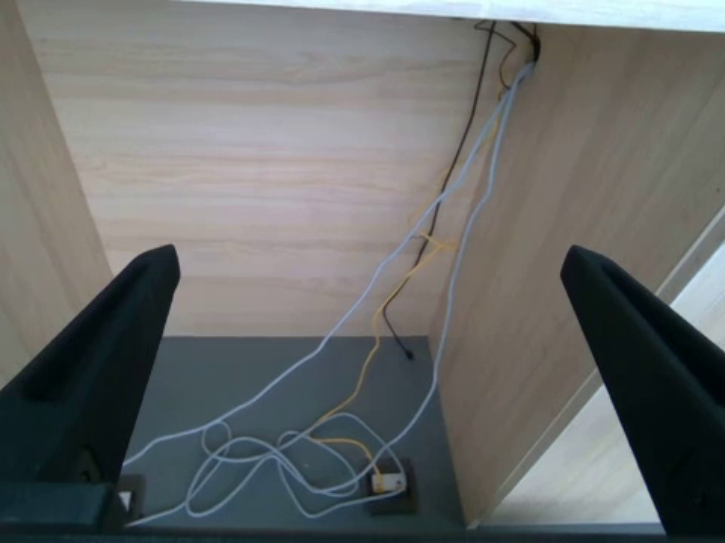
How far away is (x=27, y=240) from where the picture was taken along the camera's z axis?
0.683 meters

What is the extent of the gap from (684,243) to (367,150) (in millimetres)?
500

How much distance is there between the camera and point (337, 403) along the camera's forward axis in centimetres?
107.1

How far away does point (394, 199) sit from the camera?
0.926 metres

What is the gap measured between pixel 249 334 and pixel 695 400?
1123 mm

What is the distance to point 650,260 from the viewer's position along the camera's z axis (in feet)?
1.664

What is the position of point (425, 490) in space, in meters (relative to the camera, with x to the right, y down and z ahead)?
(0.119, 0.426, 0.985)

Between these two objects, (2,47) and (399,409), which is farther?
(399,409)

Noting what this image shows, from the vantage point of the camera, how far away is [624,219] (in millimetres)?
543

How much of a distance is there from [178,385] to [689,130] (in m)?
0.968

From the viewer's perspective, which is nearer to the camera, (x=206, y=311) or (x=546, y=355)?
(x=546, y=355)

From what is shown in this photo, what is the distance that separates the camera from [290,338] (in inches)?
45.63

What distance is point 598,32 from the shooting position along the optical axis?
0.595 m

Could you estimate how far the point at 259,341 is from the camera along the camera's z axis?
1149 millimetres

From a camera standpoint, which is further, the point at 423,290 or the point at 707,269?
the point at 423,290

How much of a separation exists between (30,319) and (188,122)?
1.194 ft

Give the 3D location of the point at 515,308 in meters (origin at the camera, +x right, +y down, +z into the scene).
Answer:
(0.227, 0.058, 0.775)
